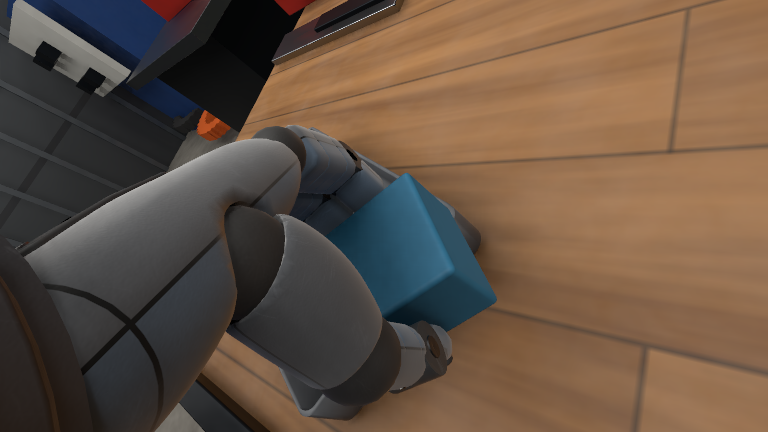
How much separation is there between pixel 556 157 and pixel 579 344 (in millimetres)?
112

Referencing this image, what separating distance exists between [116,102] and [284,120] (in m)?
4.175

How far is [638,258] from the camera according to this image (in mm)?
181

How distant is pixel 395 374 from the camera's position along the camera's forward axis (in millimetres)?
91

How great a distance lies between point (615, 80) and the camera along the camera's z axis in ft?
0.757

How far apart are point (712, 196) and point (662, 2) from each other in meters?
0.140

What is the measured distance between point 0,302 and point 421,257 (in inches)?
3.91

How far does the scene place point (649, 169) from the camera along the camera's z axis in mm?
196

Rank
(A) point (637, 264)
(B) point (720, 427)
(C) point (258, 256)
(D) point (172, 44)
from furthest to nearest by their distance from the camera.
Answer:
(D) point (172, 44)
(A) point (637, 264)
(B) point (720, 427)
(C) point (258, 256)

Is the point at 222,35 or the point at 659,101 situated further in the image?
the point at 222,35

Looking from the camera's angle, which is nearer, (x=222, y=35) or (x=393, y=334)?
(x=393, y=334)

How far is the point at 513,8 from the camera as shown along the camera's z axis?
0.321 meters

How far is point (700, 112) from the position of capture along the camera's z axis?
193 mm

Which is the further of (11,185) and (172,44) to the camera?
(11,185)

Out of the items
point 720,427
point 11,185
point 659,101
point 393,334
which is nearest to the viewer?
point 393,334

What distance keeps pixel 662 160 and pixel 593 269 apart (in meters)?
0.067

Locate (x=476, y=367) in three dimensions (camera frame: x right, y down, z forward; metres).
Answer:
(0.051, 0.083, 0.206)

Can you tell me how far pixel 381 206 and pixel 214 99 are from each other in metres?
1.870

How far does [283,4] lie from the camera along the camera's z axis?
697 millimetres

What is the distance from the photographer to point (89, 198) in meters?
3.582

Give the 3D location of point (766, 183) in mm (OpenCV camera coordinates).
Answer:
(167, -14, 164)

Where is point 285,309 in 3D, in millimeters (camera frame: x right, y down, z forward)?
(-19, 18, 71)

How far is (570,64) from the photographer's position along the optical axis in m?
0.257
